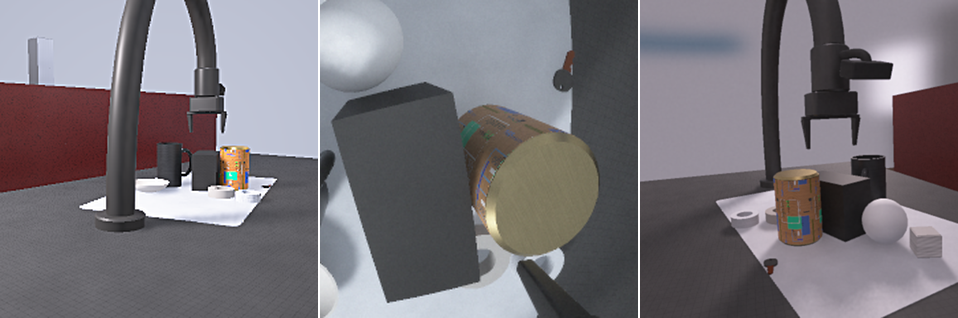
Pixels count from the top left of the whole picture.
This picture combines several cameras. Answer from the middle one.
Judging by eye, the block @ (410, 188) is 16.2 centimetres from the camera.
As the crow flies, the point at (534, 108) to the block @ (410, 188) is 15.2 centimetres.
Between the key @ (564, 74) and the can @ (528, 179), the one closer to the camera is the can.
The depth at the ball @ (352, 42) is 15.3 centimetres.
Of the two, the point at (583, 137) and the point at (590, 154), the one nearest the camera is the point at (590, 154).
